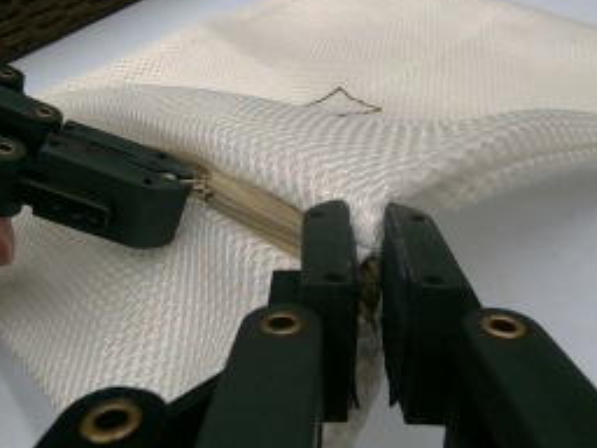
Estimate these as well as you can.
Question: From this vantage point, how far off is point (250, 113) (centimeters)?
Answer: approx. 17.8 cm

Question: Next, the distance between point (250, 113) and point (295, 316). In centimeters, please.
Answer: approx. 11.8 cm

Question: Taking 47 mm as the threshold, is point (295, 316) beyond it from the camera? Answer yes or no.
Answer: yes

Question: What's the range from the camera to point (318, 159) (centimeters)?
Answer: approx. 14.2 cm

